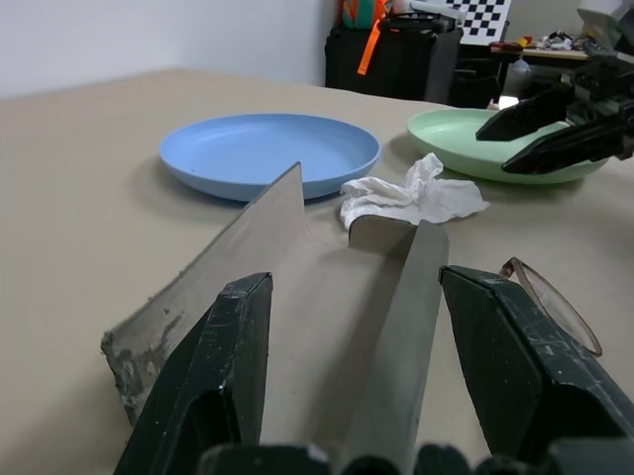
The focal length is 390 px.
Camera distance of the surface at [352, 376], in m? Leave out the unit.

0.168

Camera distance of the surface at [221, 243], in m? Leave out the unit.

0.145

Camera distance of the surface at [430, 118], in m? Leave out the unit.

0.459

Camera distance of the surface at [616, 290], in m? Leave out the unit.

0.224

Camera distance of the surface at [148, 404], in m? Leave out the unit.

0.059

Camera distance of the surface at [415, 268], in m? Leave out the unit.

0.187

